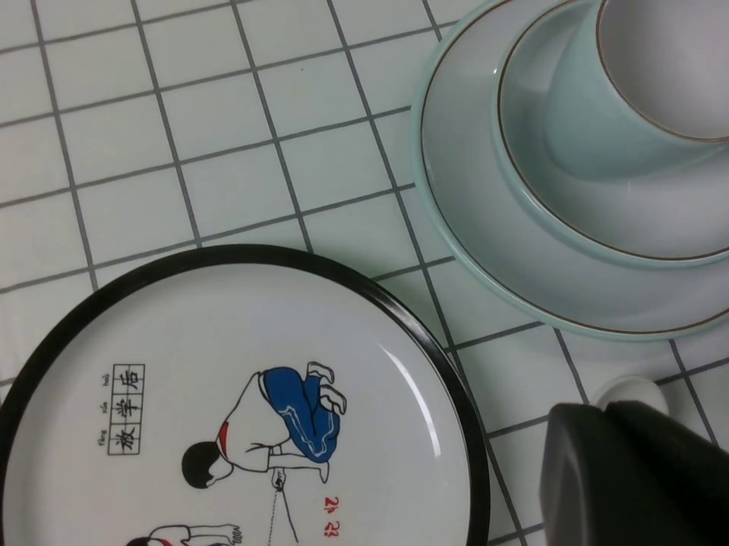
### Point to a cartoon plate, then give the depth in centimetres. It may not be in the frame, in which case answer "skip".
[190, 327], 28.4 cm

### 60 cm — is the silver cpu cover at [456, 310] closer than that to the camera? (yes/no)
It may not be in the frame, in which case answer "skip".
skip

